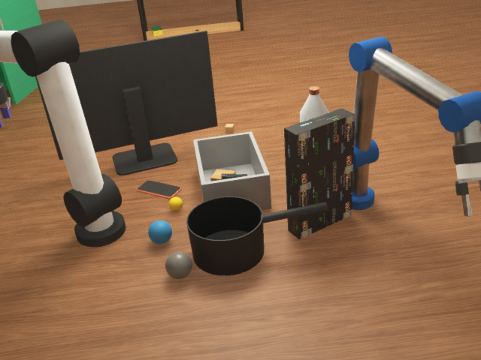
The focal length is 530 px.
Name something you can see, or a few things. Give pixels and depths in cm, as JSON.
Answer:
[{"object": "box", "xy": [319, 169], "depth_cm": 139.1}, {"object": "phone", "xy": [158, 189], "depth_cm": 173.5}]

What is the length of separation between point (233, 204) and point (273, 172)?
0.35 meters

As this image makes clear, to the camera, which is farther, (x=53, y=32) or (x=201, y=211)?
(x=201, y=211)

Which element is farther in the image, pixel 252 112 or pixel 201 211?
pixel 252 112

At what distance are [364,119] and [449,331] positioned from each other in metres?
0.57

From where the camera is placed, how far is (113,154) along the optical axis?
197.0cm

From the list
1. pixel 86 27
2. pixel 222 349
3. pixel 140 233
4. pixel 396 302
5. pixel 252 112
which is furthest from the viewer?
pixel 86 27

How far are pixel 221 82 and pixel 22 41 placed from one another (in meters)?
1.40

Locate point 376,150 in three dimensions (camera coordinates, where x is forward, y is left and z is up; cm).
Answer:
(149.0, -38.1, 8.3)

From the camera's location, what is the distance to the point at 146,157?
6.249 ft

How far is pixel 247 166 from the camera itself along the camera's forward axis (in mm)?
1828

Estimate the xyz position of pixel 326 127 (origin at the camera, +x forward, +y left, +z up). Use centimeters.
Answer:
(134.0, -21.8, 13.4)

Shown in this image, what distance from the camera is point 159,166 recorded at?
1876 mm

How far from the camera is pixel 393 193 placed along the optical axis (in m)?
1.62

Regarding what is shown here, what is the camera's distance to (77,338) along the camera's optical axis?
1.21 m

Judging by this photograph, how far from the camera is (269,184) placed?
5.106ft

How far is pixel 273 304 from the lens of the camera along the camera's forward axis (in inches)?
49.47

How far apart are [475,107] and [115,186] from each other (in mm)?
945
